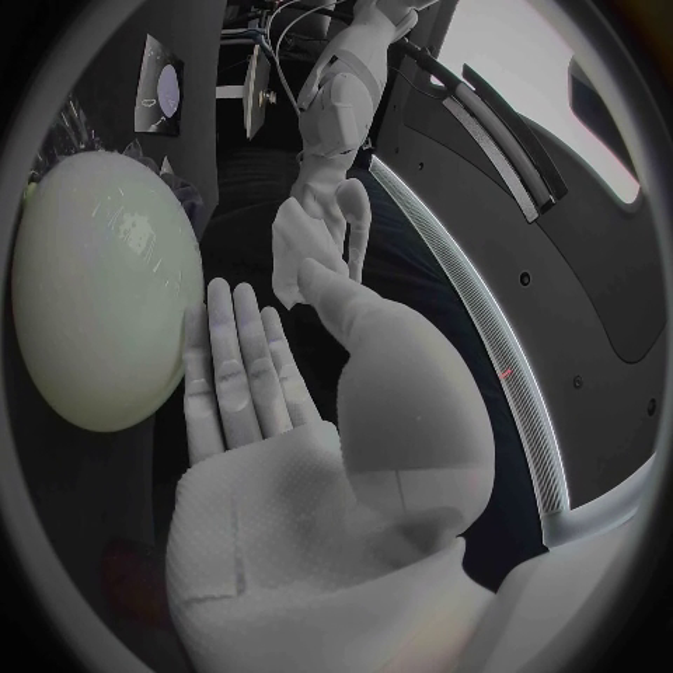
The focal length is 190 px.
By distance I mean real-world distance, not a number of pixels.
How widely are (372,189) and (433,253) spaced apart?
90.6 cm

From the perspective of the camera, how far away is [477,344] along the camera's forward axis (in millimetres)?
1072

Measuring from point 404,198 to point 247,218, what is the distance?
1546mm

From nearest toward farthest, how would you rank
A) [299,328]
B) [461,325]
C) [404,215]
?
[299,328] → [461,325] → [404,215]

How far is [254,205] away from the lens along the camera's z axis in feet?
3.56

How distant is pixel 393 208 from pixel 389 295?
3.676 ft

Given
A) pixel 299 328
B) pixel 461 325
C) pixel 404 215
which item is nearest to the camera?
pixel 299 328

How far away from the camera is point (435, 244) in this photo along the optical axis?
4.631 feet

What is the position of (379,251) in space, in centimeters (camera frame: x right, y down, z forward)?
(32.6, -46.0, 121.4)

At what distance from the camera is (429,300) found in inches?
44.35

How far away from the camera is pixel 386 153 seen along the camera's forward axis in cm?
190.2

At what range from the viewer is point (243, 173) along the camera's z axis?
4.255ft

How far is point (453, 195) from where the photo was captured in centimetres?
121.3

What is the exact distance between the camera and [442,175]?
1.27m

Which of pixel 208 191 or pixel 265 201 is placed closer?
pixel 208 191

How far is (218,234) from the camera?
0.88m

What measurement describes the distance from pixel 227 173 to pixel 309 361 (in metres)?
1.54

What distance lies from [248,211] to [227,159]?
1.00 meters

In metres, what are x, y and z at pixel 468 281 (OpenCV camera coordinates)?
(1.018, -0.326, 1.161)

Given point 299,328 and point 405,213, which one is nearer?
point 299,328

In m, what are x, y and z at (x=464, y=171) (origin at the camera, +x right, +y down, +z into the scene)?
(1.066, -1.053, 1.068)

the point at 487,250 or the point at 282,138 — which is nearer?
the point at 487,250

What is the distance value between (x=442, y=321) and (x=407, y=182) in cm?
138.5
